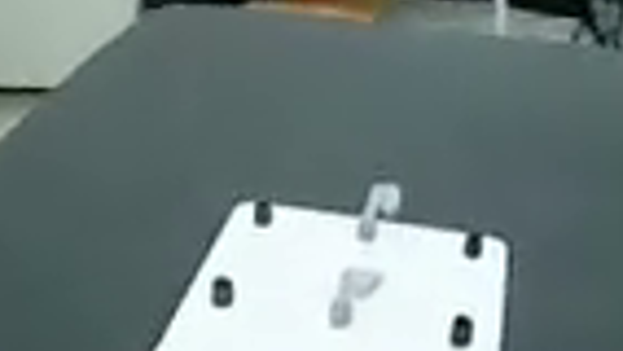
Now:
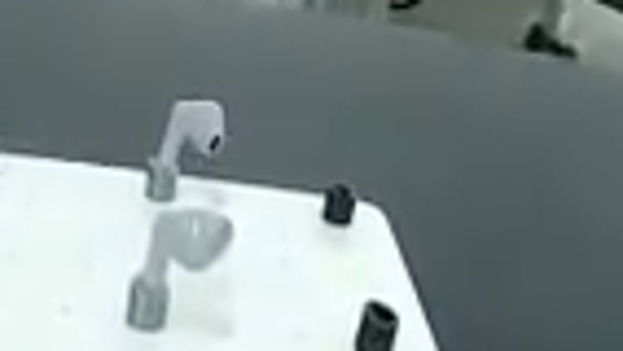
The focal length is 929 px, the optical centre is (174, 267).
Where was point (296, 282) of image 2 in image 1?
[433, 297]
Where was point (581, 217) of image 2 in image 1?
out of view
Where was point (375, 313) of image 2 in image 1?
[460, 322]
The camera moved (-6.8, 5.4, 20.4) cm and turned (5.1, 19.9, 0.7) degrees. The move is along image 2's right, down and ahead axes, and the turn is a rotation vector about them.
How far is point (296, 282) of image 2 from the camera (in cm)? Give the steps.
In image 1: (433, 297)
Lens distortion: too large to triangulate
Depth by eye ≈ 27.1 cm
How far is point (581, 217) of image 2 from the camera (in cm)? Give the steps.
In image 1: out of view, so can't triangulate
Depth by eye ≈ 37.4 cm
